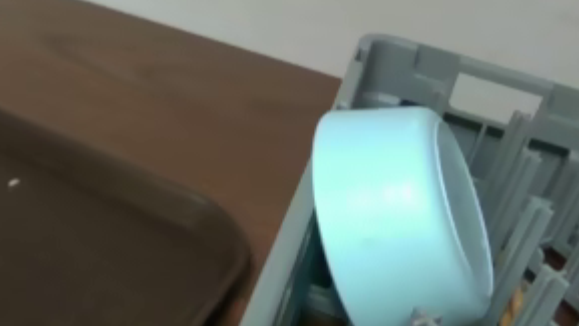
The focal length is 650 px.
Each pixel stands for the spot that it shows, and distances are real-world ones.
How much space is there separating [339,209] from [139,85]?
1.019ft

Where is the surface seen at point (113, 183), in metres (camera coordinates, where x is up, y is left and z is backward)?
(-0.012, 0.108, -0.397)

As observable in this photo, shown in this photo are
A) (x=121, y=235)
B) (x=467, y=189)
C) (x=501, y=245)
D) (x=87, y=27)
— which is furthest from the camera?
(x=87, y=27)

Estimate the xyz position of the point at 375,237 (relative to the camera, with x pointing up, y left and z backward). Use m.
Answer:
(-0.029, -0.033, -0.254)

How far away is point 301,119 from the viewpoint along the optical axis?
1.744ft

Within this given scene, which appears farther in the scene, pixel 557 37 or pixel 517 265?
pixel 557 37

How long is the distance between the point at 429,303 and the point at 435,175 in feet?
0.17

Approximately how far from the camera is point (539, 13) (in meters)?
0.55

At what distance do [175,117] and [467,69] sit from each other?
216 mm

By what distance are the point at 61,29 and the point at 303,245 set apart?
42.3 centimetres

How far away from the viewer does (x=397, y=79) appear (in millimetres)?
477

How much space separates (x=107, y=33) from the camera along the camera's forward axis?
597mm

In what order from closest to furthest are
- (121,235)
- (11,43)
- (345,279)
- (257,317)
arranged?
(257,317) → (345,279) → (121,235) → (11,43)

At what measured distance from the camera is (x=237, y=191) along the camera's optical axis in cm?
42.8

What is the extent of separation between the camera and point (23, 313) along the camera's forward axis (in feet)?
0.99

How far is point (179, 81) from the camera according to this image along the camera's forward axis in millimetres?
545

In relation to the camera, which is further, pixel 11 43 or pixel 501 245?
pixel 11 43

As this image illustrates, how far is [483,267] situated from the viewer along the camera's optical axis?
0.29 metres

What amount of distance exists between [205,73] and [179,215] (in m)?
0.21

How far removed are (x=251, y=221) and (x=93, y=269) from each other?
0.10 metres

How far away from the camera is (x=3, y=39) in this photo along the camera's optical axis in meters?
0.54

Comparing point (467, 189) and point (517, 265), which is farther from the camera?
point (517, 265)

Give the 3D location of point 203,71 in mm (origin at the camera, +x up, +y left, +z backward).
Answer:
(81, 76, -570)
